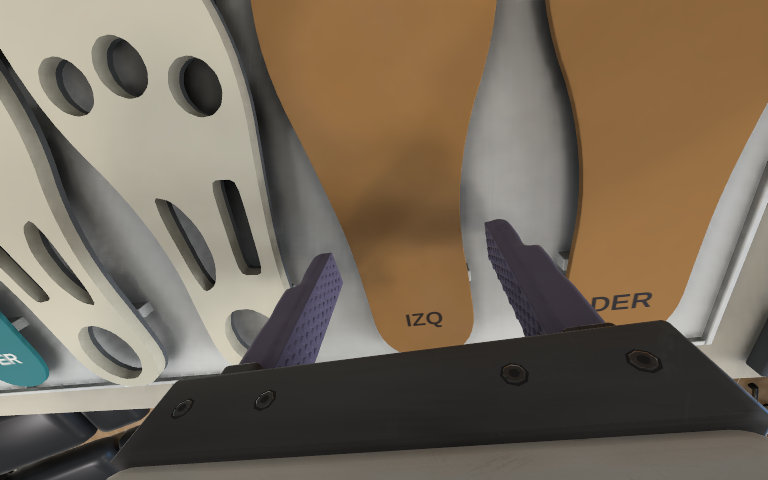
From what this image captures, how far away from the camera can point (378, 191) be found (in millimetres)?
148

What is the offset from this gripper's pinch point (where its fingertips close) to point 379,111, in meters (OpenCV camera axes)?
(-0.015, -0.064, -0.021)

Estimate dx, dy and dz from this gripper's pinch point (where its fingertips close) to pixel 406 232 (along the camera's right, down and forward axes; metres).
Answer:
(-0.001, -0.011, 0.005)

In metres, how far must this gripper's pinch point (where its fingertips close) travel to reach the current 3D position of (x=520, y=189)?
0.068

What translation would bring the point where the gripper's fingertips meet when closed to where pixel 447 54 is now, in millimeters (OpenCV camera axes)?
(13, -82, -32)

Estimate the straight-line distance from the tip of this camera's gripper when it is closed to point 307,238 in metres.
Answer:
0.064

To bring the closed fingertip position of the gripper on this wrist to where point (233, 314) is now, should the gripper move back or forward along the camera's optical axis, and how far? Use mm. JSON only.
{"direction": "forward", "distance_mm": 57}

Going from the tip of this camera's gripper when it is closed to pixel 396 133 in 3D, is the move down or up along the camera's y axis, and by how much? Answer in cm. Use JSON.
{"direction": "up", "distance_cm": 5.6}

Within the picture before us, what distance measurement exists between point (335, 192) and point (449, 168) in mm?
57

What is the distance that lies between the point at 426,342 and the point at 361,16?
0.175m

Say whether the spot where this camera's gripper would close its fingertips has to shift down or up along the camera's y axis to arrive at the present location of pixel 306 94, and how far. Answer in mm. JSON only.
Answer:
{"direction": "up", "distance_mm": 71}

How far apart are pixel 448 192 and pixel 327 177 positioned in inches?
2.36

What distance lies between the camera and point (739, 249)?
0.158 m

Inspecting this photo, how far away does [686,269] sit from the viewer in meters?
0.155

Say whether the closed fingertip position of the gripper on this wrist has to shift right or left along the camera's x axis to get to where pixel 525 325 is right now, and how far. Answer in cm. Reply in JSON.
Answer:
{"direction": "right", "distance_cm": 3.3}

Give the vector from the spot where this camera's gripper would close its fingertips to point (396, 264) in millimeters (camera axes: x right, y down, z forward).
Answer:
(-6, 6, 14)

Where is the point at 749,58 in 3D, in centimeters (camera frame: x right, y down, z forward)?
(14.0, -6.9, 11.3)

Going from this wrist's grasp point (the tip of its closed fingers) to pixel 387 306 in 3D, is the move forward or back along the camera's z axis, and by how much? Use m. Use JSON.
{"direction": "forward", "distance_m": 0.028}

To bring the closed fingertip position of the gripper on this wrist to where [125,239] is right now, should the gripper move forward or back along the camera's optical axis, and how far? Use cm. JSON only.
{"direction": "forward", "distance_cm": 3.5}

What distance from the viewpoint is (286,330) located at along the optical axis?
0.104 metres
